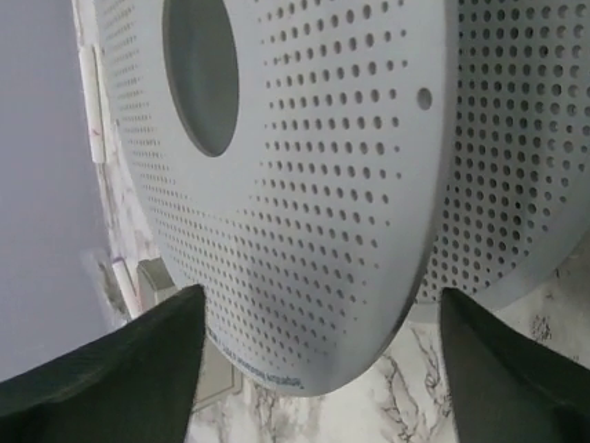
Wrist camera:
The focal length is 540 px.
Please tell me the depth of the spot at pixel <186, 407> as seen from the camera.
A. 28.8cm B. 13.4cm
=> B
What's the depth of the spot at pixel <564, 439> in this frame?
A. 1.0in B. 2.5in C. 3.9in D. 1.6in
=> B
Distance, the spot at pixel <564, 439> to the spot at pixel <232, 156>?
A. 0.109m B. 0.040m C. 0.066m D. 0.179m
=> A
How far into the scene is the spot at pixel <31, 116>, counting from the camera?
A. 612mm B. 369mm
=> A
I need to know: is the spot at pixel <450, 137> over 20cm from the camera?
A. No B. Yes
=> A
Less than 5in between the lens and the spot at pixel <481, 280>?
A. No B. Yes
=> A
